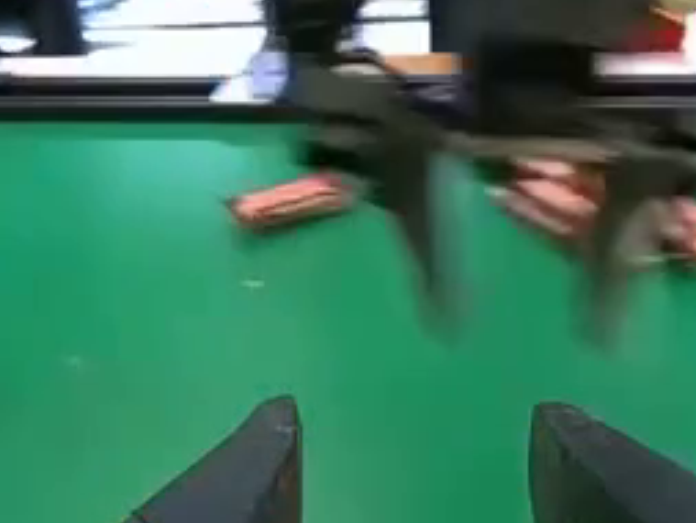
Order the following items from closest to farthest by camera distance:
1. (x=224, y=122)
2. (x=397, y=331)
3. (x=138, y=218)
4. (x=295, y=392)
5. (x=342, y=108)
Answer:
(x=342, y=108)
(x=295, y=392)
(x=397, y=331)
(x=138, y=218)
(x=224, y=122)

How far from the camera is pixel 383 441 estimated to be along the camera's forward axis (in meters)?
0.462

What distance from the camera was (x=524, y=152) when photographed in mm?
362

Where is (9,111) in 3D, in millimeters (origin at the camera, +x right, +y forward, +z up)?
(-324, 839, 143)

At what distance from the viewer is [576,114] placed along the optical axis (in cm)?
35.4

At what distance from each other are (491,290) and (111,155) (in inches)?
14.47

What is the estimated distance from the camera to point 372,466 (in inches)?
17.62

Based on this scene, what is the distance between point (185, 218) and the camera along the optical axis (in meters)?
0.664

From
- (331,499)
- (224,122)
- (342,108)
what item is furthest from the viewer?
(224,122)

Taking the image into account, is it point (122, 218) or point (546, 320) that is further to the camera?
point (122, 218)

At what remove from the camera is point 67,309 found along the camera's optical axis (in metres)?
0.575

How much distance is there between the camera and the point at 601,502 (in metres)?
0.081

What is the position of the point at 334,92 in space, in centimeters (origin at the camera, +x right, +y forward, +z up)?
(-0.6, 34.3, 6.4)

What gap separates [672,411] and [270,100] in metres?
0.463

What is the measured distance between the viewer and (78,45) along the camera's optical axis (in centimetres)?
234.9

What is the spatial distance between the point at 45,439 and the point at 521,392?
260 mm

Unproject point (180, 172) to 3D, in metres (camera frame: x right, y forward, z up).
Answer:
(-0.139, 0.730, 0.073)

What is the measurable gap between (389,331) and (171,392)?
0.134 m

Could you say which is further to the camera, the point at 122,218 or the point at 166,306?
the point at 122,218

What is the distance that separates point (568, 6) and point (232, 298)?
318 mm

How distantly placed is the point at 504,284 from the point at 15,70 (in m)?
0.603

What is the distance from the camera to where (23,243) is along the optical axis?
0.649m
